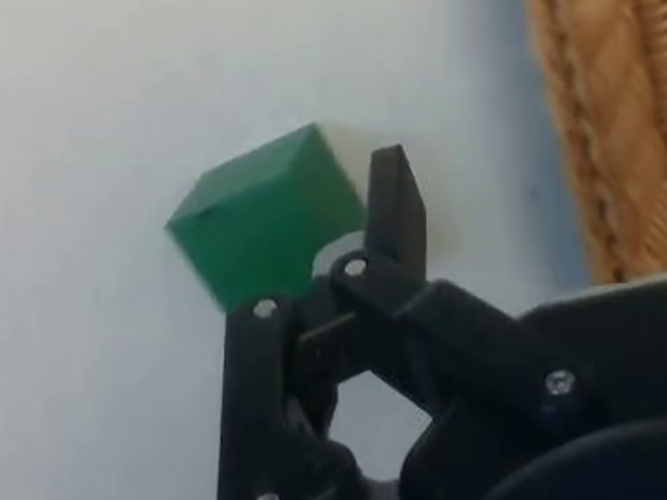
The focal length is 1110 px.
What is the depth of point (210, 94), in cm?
41.2
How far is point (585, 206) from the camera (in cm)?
34.6
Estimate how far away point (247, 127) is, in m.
0.417
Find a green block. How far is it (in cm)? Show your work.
Position in the image: (250, 227)
Endpoints: (195, 267), (346, 176)
Span in pixels = √((346 - 195)² + (267 - 176)²) = 176 px
Physical span ≈ 6.6 cm
Depth = focal length · physical span / span in pixels = 1110 · 6.6 / 176 = 41.6 cm
